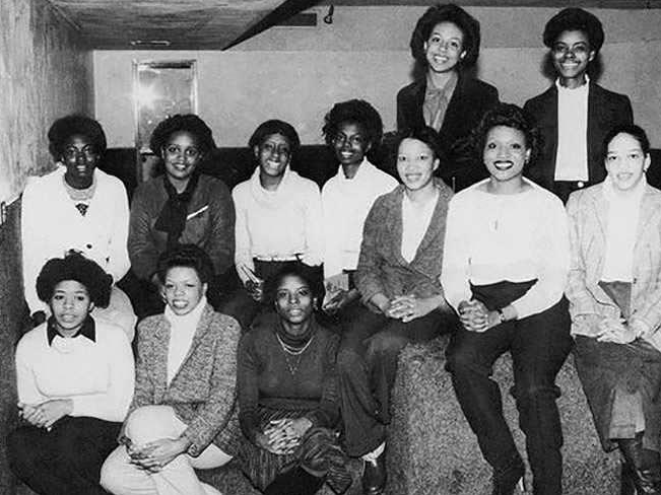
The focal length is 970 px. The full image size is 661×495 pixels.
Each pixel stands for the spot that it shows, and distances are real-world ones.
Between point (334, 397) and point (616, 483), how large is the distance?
1.23 meters

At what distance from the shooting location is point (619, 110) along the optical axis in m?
4.55

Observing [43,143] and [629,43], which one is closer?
[43,143]

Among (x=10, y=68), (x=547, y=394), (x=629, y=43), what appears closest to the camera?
(x=547, y=394)

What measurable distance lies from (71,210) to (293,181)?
1.09 metres

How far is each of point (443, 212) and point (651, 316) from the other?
3.20 feet

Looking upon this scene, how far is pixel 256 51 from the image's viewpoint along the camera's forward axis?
9.78 metres

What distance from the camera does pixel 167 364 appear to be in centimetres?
394

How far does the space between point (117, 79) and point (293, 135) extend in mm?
5442

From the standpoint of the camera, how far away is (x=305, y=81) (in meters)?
9.85

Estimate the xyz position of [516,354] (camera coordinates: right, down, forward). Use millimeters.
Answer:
(732, 422, 3804)

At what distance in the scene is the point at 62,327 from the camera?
390 centimetres

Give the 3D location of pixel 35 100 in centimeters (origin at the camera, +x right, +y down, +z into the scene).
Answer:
(-157, -78, 516)

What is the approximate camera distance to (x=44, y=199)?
451cm

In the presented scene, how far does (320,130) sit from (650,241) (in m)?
6.28

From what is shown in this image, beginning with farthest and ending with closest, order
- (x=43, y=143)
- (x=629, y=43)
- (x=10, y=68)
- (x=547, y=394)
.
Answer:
1. (x=629, y=43)
2. (x=43, y=143)
3. (x=10, y=68)
4. (x=547, y=394)

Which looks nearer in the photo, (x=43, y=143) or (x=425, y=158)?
(x=425, y=158)

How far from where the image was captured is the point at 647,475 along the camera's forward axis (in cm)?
366

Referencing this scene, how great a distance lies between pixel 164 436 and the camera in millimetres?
3745

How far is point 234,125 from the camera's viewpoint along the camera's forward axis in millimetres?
9879

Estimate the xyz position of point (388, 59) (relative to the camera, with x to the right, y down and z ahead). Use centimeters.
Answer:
(59, -192, 984)

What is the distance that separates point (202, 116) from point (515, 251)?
6.44 m
